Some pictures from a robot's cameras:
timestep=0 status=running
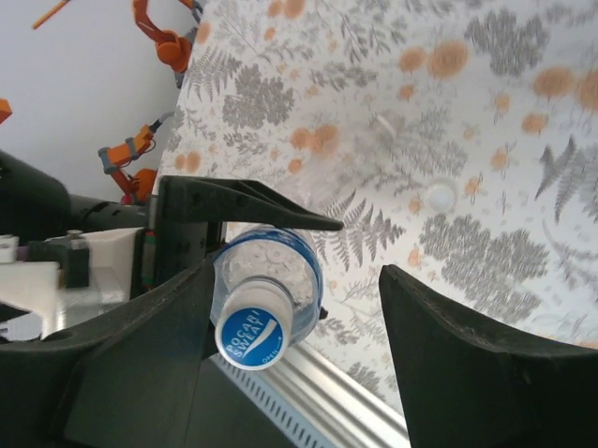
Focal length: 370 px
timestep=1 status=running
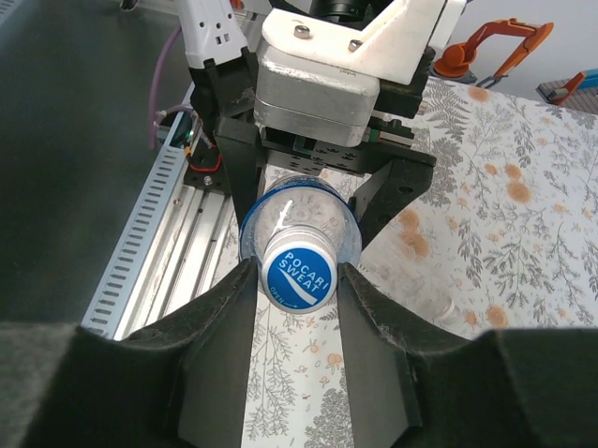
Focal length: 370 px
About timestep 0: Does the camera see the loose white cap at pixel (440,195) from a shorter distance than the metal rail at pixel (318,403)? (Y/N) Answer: Y
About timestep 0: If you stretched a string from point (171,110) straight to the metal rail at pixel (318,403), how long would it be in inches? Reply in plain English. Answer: My estimate is 25.0 in.
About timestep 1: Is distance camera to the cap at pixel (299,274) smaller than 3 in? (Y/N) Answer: N
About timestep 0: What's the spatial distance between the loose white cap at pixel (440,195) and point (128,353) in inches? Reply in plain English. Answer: Best guess: 14.7 in.
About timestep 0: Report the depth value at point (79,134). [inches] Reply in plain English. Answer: Approximately 26.1 in.
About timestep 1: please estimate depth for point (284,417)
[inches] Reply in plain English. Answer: It's roughly 15.8 in from the lens.
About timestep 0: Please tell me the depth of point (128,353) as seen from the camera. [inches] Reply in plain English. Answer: 3.0 in or so.
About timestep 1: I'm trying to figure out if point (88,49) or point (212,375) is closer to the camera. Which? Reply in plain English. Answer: Point (212,375) is nearer.
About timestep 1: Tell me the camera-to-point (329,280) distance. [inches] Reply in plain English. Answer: Looks like 5.6 in.
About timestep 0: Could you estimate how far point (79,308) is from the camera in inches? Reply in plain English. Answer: Somewhere near 5.5 in.
